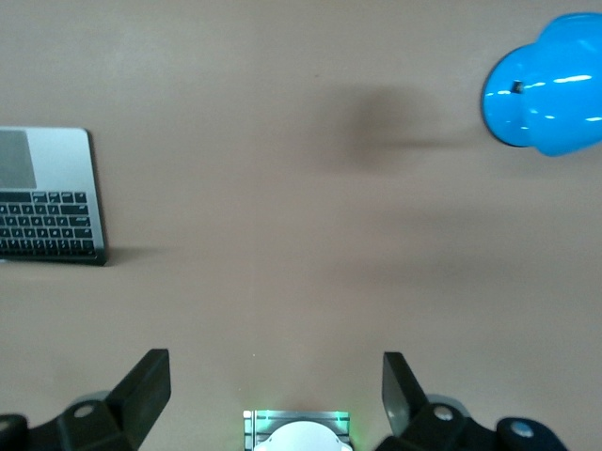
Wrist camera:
TCP to the lamp near (542, 93) along tool axis	15.7 centimeters
the lamp near (542, 93) lateral offset	Right: 21.3 centimeters
